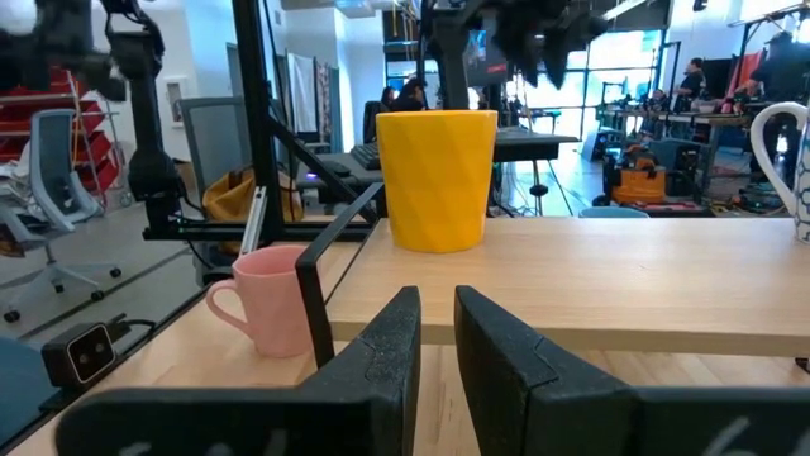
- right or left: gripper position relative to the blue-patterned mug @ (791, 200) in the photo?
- left
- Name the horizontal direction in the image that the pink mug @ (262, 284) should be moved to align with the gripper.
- right
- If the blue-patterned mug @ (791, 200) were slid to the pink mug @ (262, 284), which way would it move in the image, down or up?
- down
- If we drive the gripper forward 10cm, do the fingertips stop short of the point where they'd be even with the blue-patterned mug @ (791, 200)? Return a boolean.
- true
